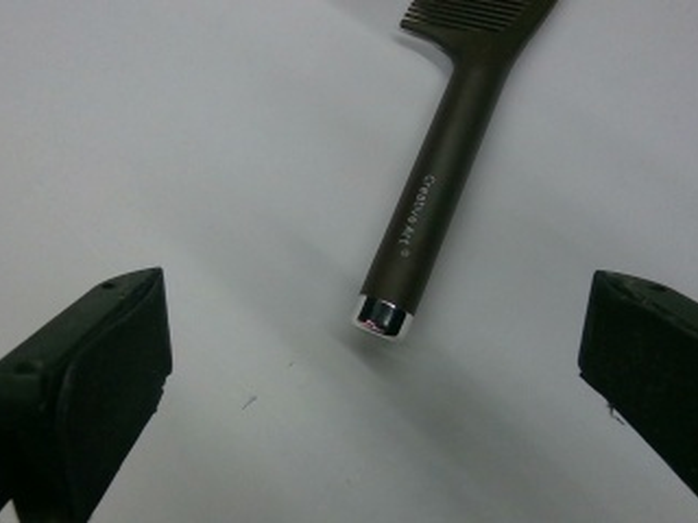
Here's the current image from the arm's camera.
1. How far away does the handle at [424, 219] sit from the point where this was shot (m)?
0.155 metres.
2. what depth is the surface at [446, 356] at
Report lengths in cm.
16.3 centimetres.
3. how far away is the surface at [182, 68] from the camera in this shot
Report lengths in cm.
19.4 centimetres.
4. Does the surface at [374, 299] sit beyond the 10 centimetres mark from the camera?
Yes.
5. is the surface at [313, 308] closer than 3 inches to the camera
No.
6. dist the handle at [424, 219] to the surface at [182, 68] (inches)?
4.8 inches.
